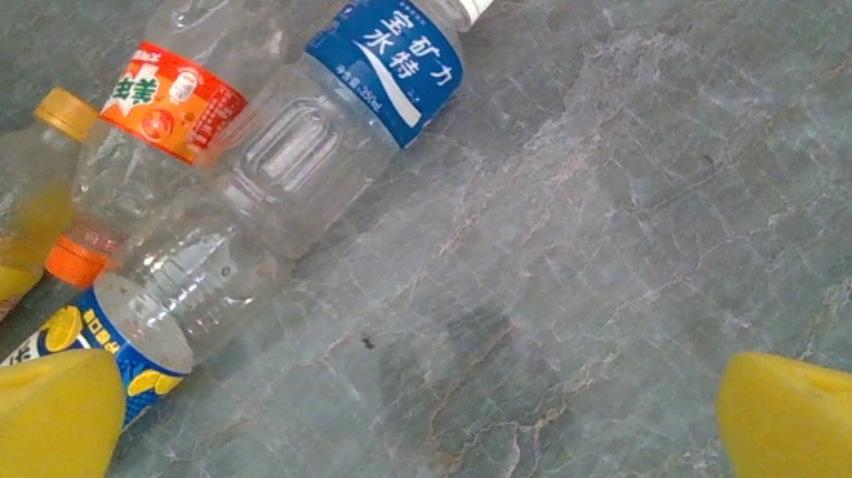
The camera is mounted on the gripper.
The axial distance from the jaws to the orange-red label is 18.0 centimeters.
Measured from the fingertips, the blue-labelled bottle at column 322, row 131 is 17.1 centimeters away.
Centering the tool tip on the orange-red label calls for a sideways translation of 11.1 centimeters to the left.
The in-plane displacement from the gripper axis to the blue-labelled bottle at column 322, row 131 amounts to 4.1 centimeters to the left and 3.0 centimeters down.
